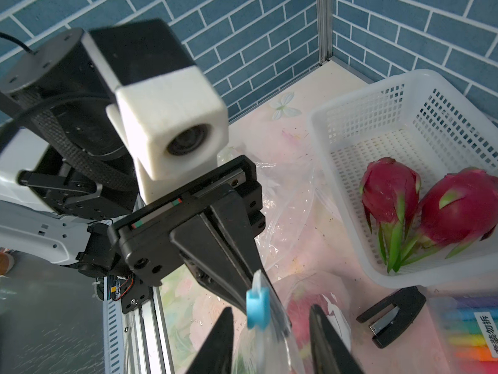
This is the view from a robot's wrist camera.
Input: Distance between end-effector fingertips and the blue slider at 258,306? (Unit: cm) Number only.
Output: 1
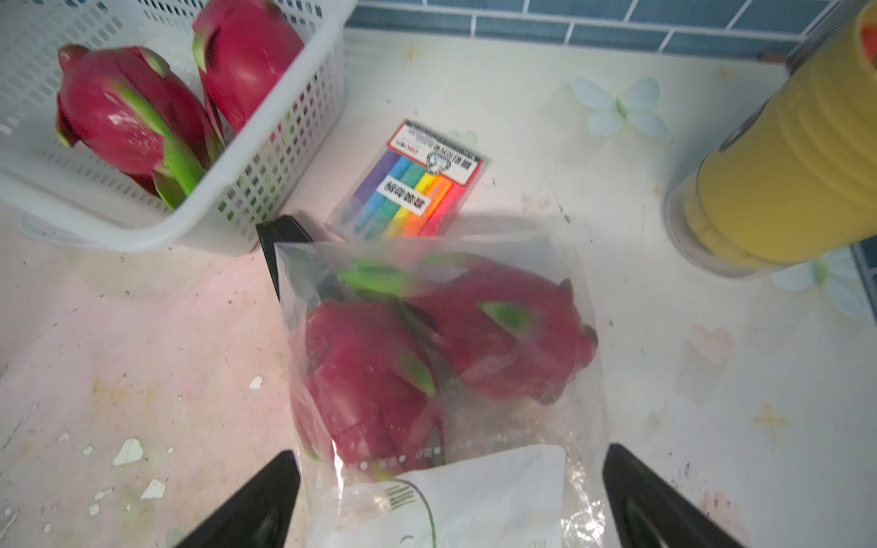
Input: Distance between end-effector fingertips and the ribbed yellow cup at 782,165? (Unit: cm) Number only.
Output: 28
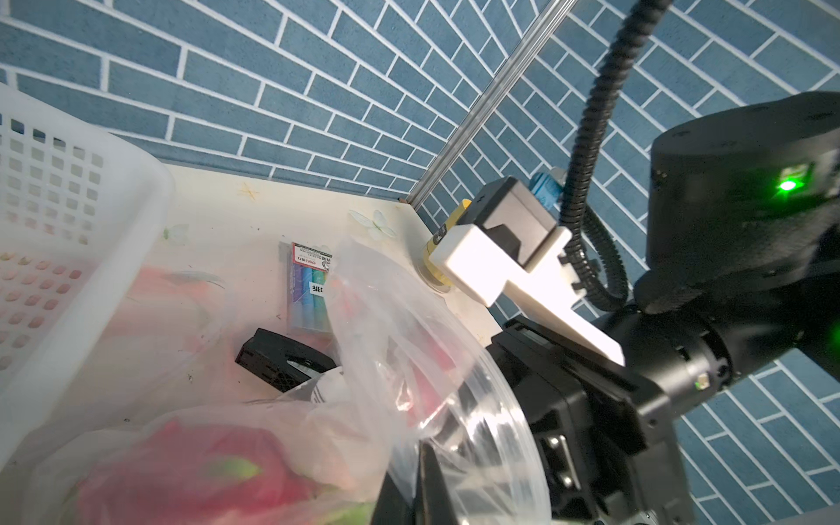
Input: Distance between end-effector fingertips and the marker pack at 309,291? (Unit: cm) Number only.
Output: 31
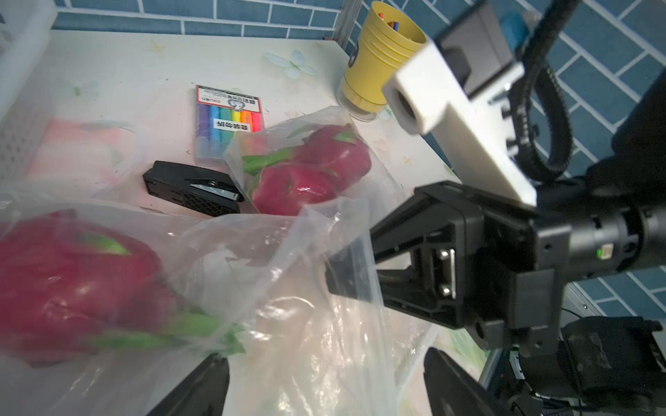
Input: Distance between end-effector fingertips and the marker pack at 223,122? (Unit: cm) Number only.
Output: 33
